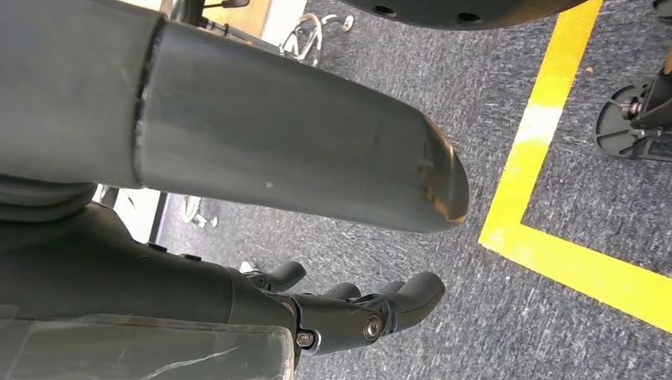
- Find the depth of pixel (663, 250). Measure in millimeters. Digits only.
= 481
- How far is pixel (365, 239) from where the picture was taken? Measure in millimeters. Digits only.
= 992
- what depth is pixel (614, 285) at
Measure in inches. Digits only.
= 20.5
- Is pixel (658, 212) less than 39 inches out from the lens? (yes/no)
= yes
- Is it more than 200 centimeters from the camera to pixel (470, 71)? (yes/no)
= no
